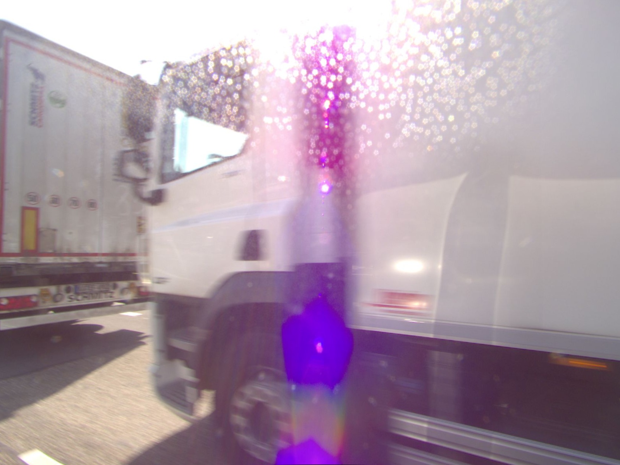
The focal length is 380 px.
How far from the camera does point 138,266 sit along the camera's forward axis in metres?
2.79

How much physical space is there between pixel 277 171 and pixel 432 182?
957 millimetres

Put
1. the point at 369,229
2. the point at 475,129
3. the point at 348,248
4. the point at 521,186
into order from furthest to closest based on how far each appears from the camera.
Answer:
the point at 348,248, the point at 369,229, the point at 521,186, the point at 475,129

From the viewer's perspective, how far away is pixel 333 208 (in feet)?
7.34

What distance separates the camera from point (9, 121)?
469 cm

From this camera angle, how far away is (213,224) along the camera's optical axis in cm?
243

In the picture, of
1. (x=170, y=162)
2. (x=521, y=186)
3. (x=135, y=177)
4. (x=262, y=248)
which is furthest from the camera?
(x=135, y=177)

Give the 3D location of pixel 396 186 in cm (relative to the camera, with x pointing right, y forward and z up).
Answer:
(36, 157, 18)

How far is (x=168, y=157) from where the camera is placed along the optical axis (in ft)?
8.71

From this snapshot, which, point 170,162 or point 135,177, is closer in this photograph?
point 170,162

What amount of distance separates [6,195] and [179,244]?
355cm

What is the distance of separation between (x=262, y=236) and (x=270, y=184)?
33cm

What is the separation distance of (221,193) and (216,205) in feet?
0.26

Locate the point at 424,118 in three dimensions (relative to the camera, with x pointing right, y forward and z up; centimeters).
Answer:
(50, 165, 48)

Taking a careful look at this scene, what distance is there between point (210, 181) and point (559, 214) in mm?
1988

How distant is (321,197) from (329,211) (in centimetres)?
9

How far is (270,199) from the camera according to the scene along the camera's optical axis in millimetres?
2302

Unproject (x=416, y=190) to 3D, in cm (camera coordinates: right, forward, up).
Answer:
(45, 159, 17)

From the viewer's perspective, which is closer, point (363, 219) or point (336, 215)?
point (363, 219)

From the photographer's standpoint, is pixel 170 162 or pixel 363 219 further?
pixel 170 162

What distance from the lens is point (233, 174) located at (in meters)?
2.39

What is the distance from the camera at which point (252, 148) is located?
2.34m

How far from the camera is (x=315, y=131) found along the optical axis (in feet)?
7.31
